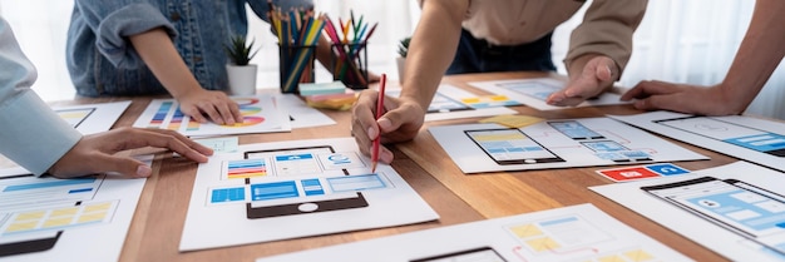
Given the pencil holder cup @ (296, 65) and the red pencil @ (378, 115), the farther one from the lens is the pencil holder cup.
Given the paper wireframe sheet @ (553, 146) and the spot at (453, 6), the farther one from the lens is the spot at (453, 6).
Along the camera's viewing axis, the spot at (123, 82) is one hundred thirty-nine centimetres out.
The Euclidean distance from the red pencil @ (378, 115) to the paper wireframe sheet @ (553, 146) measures twenty-three centimetres.
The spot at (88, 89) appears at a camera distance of one hundred thirty-nine centimetres.
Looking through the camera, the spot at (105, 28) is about one hundred twenty-two centimetres away.
